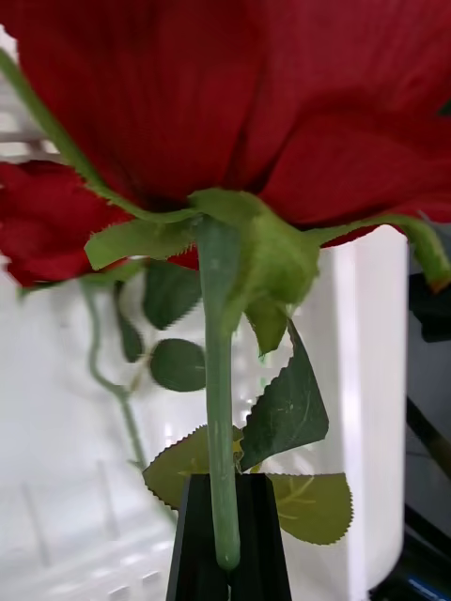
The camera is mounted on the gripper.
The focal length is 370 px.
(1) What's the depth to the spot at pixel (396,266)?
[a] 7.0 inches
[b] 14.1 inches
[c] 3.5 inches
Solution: [b] 14.1 inches
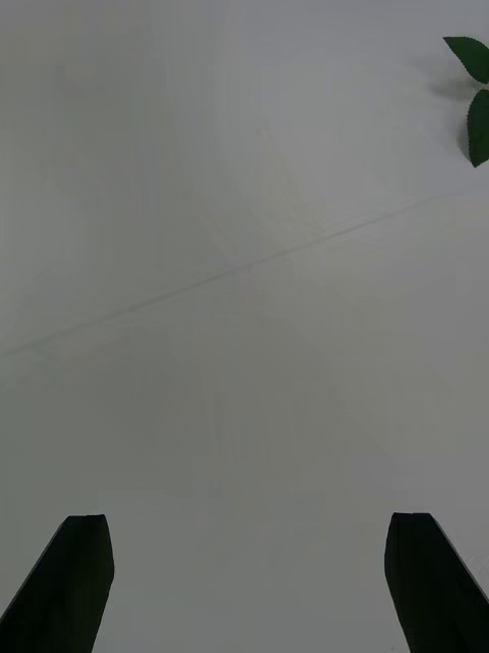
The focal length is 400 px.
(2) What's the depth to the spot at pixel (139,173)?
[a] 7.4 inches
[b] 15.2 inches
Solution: [b] 15.2 inches
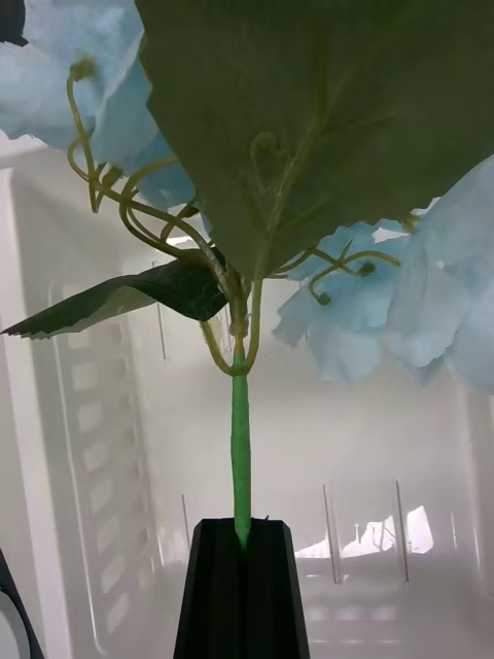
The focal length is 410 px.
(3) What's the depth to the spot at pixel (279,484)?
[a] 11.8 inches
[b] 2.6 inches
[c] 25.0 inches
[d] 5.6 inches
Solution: [a] 11.8 inches
